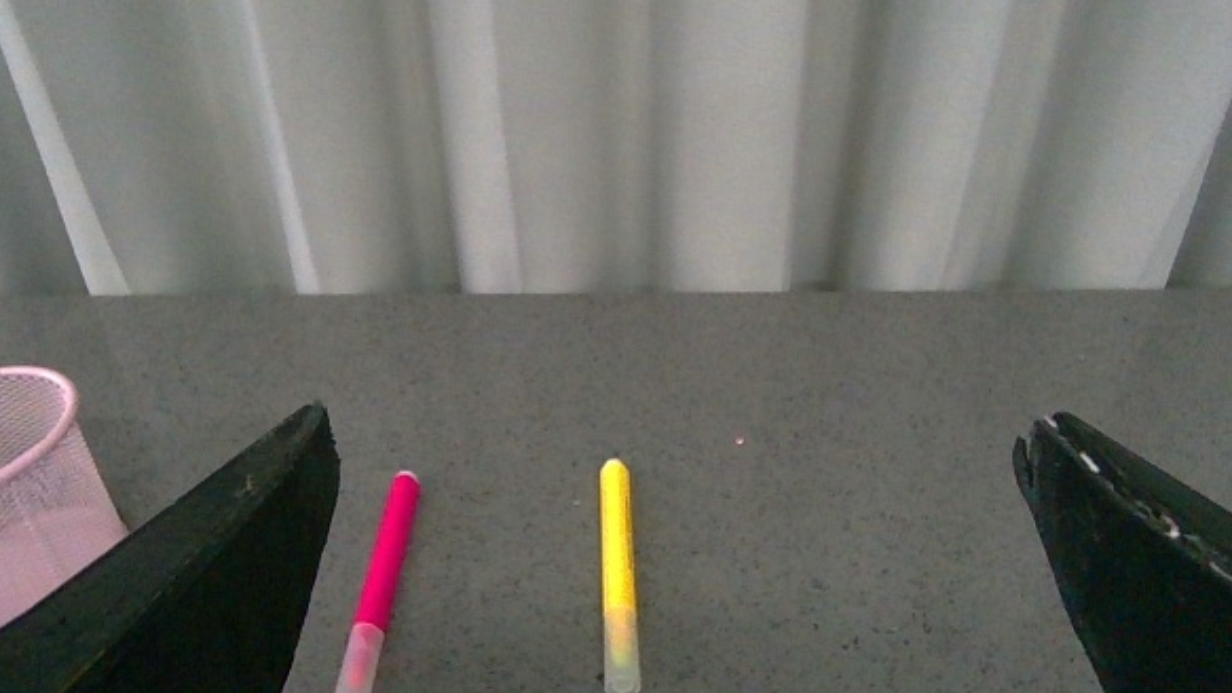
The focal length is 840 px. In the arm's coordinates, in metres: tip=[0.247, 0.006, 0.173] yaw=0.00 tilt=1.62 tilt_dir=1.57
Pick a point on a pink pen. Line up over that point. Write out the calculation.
Pink pen: pixel (398, 516)
Spot straight below the gripper: below the image
Error right in the image ≈ -0.121 m
Error up in the image ≈ 0.248 m
Image right, in the arm's axes = (cos(yaw), sin(yaw)) = (cos(0.00), sin(0.00)) = (1.000, 0.000)
Image up, in the arm's axes = (-sin(yaw), cos(yaw)) = (0.000, 1.000)
Move = error right · image right + error up · image up = -0.121 · (1.000, 0.000) + 0.248 · (0.000, 1.000) = (-0.121, 0.248) m
Goal = tip + move = (0.247, 0.006) + (-0.121, 0.248) = (0.126, 0.254) m
Length of the move = √((-0.121)² + 0.248²) = 0.276 m
Lined up before moving (within 0.02 m)? 0.276 ≥ 0.02, so no
